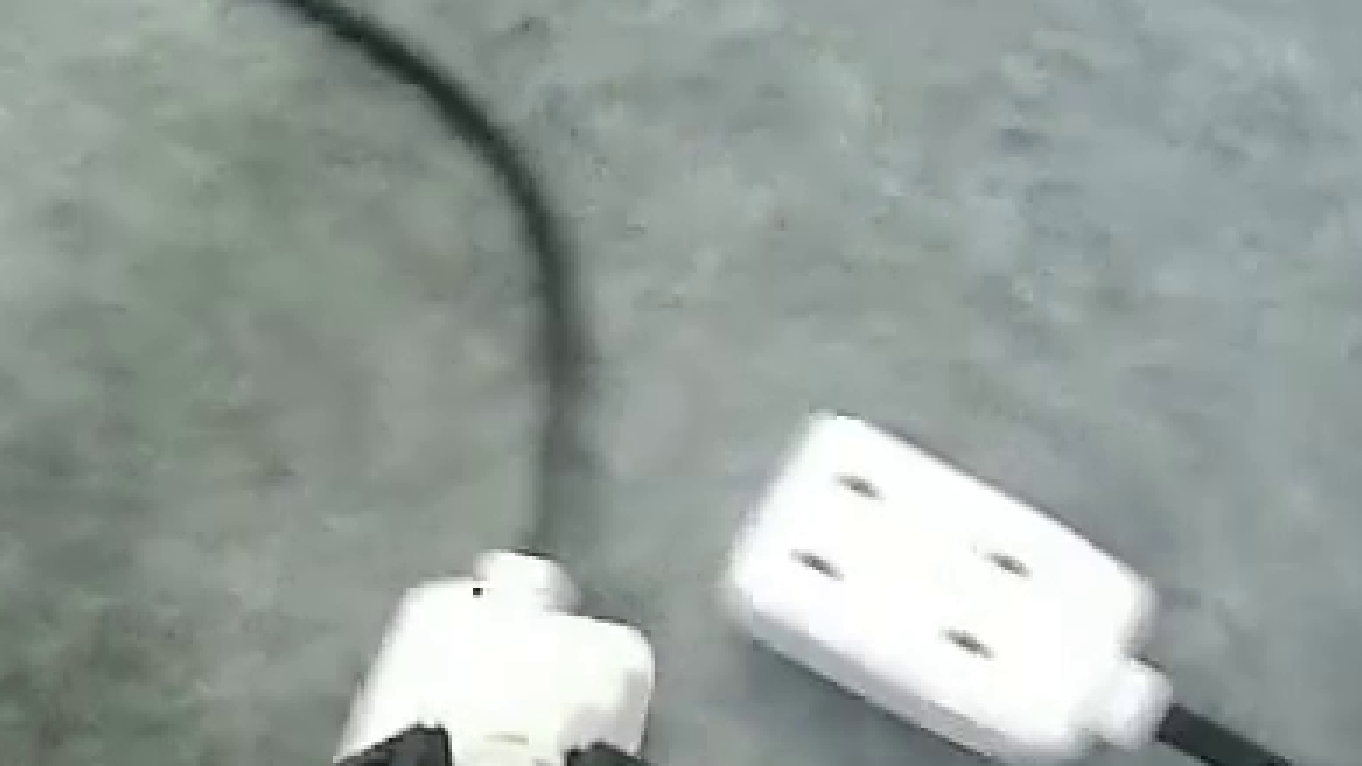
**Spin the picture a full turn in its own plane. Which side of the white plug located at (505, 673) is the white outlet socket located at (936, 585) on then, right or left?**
Right

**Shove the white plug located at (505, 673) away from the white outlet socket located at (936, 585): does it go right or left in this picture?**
Left

